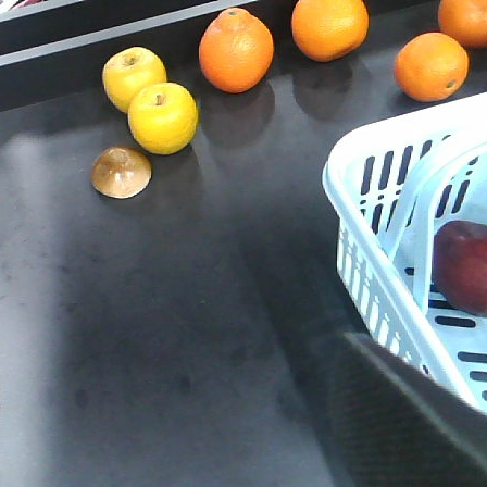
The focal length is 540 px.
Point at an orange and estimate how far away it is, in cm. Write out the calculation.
Position in the image: (237, 46)
Opposite edges: (207, 79), (262, 24)
Size in pixels = √((262 − 207)² + (79 − 24)²) = 78 px
True size ≈ 9.0 cm
Depth = focal length × true size ÷ size in pixels = 540 × 9.0 ÷ 78 = 62.3 cm
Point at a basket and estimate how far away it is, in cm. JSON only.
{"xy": [411, 149], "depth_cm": 44.3}
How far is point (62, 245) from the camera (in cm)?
58.9
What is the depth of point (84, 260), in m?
0.57
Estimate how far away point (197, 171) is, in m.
0.63
